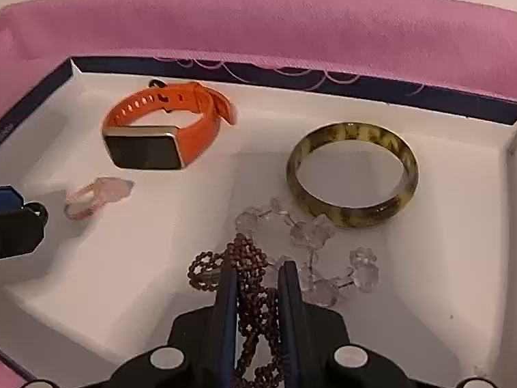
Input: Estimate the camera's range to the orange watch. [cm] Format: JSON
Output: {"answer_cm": 20.7}
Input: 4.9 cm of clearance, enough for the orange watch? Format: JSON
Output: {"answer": false}
